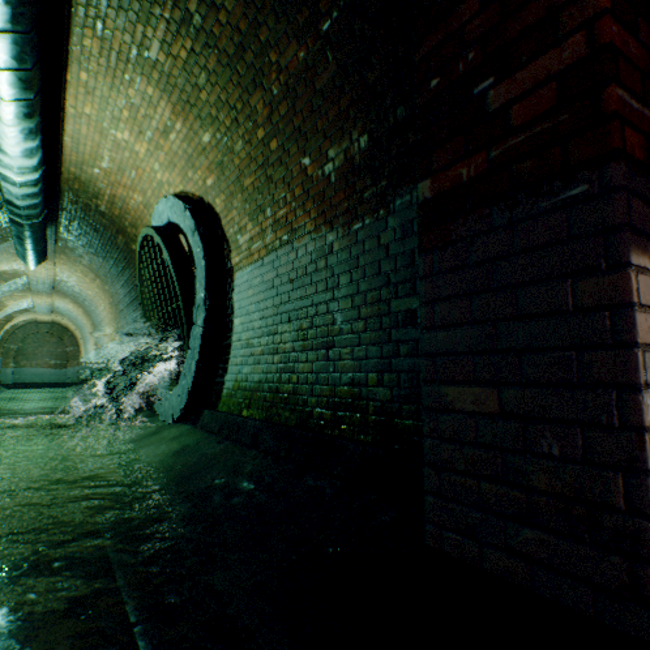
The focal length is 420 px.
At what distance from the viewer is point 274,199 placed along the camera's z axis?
4.08 metres

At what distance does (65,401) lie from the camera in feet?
52.3

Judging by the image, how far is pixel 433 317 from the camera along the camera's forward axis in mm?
1464

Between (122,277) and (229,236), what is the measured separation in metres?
7.36

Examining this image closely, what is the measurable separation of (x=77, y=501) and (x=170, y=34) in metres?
4.57

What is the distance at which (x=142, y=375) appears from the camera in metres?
9.51

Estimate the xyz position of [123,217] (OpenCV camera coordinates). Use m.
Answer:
(-4.06, -2.17, 8.32)

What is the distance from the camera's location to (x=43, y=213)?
24.8 ft

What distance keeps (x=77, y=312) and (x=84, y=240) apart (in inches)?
480

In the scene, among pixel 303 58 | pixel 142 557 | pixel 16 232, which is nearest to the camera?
pixel 142 557

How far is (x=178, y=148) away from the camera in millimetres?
5445

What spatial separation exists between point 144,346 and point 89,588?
7933mm

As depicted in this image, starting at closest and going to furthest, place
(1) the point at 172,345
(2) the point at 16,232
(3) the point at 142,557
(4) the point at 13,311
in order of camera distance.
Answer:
(3) the point at 142,557
(1) the point at 172,345
(2) the point at 16,232
(4) the point at 13,311

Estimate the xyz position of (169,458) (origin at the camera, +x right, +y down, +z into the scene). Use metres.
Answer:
(-1.71, 1.46, 4.52)

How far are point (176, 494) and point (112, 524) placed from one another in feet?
1.97

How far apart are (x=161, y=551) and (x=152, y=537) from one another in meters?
0.25

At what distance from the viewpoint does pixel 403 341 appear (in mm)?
2561

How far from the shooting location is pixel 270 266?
416 centimetres

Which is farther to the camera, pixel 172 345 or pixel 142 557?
pixel 172 345

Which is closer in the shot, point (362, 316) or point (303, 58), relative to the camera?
point (362, 316)

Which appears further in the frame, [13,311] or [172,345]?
[13,311]

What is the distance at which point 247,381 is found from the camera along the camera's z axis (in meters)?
4.51

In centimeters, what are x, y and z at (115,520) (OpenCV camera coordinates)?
(-149, 138, 292)
